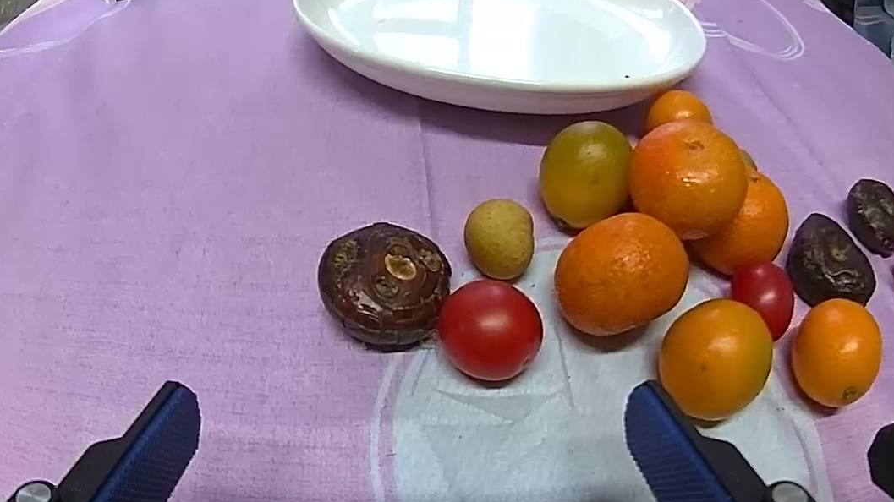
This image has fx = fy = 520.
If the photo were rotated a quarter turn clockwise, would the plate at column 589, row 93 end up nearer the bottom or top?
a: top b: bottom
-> b
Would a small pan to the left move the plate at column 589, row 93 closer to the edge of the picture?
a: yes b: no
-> a
